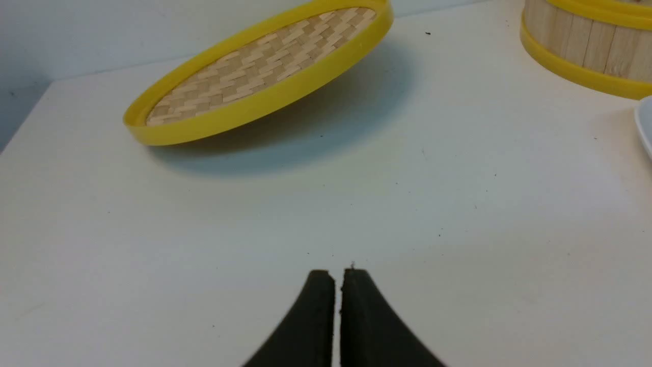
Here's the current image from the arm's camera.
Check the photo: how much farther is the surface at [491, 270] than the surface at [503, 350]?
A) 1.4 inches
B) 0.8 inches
A
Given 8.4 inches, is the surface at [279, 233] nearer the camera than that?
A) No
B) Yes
A
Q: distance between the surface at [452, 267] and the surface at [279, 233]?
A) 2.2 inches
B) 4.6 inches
B
